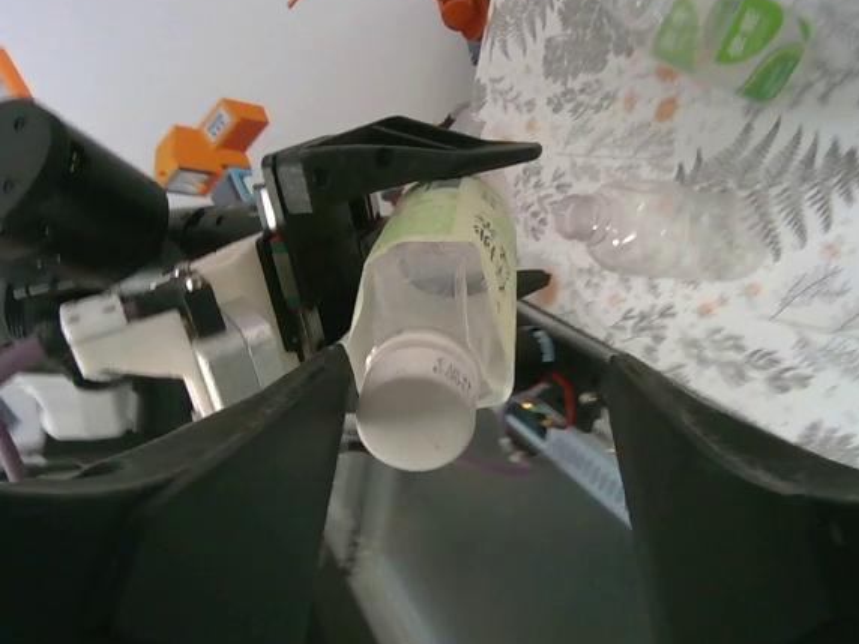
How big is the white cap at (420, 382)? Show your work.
True size ≈ 3.5 cm
Edge pixels: (407, 468), (429, 332)
Apparent size = √((429 − 407)² + (468 − 332)²) = 138 px
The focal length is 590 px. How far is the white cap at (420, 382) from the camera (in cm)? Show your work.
Depth = focal length × true size ÷ apparent size = 590 × 3.5 ÷ 138 = 15.0 cm
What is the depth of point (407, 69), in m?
0.780
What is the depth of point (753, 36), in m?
0.347
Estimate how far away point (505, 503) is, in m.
0.654
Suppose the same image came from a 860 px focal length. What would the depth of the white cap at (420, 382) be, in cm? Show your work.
Depth = focal length × true size ÷ apparent size = 860 × 3.5 ÷ 138 = 21.8 cm
